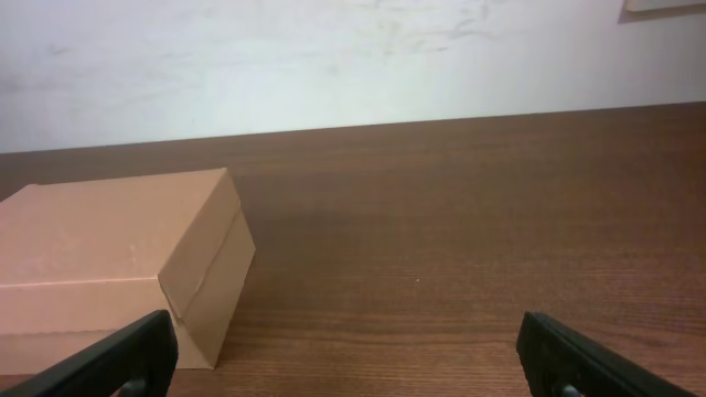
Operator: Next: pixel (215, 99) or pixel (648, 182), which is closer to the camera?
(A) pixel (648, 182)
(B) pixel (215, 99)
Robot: A
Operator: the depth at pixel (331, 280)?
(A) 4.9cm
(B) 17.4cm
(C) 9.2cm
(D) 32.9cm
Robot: D
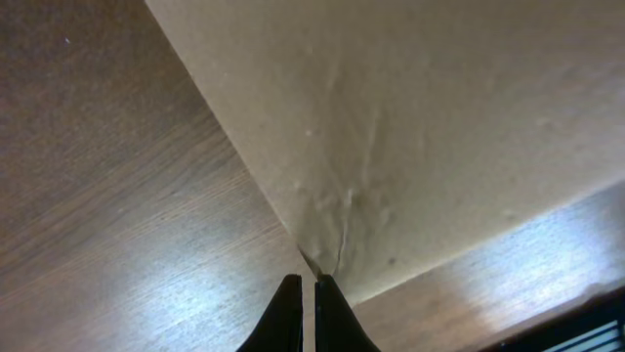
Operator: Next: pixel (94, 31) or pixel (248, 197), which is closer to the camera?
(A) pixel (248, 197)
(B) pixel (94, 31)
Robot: B
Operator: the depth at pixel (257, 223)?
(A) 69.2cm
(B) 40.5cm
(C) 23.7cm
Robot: C
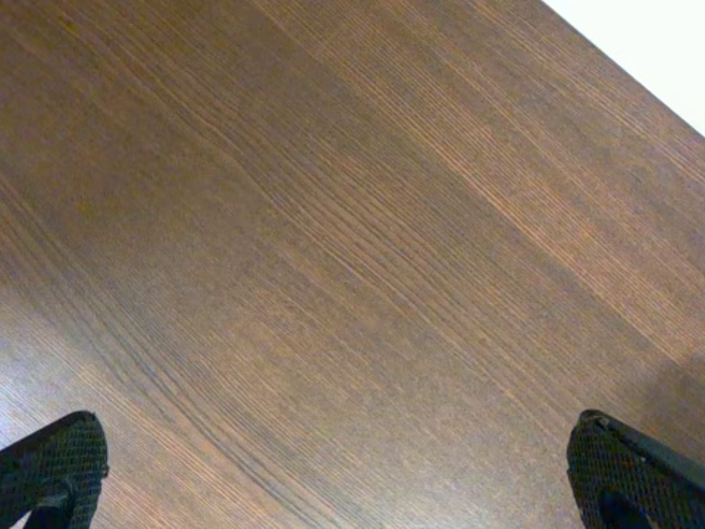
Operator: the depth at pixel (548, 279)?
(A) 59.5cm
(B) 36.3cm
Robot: B
